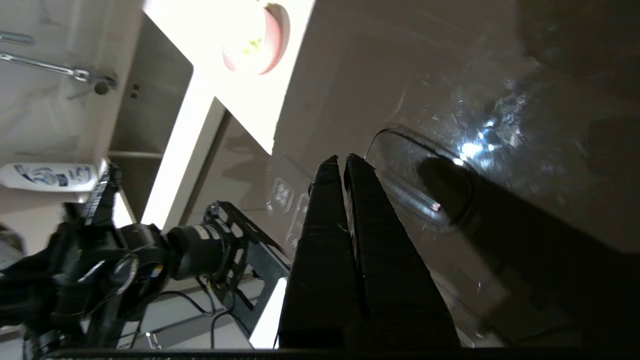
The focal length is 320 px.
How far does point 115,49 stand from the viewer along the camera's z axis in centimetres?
101.2

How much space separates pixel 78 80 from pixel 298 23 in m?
0.91

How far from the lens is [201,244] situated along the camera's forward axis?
51.2 centimetres

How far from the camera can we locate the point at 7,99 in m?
0.94

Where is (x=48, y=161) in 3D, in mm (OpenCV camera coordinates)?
(-959, -72, 1110)

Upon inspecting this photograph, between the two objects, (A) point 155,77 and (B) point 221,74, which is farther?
(A) point 155,77

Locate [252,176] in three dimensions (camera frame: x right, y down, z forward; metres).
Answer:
(-0.191, -0.015, 0.879)

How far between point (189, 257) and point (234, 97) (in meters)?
0.30

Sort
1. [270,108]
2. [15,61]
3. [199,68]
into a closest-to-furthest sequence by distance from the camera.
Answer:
1. [270,108]
2. [199,68]
3. [15,61]

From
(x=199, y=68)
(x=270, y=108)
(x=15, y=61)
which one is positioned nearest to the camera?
(x=270, y=108)

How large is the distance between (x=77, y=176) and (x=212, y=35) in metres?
0.83

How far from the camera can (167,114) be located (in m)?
1.14

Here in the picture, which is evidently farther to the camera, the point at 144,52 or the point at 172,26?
the point at 144,52

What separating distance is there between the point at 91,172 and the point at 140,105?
13.06 inches

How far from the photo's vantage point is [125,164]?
1.16 metres

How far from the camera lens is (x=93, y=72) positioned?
102.0cm

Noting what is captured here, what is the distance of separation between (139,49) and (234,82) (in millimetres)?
573

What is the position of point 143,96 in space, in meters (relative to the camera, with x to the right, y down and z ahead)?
(-0.593, -0.285, 1.051)

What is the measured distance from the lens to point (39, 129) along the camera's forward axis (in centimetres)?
102.6

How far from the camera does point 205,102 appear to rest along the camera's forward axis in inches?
26.40

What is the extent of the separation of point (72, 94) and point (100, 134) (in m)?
0.16

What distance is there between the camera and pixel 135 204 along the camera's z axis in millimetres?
1106

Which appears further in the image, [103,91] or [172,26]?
[103,91]
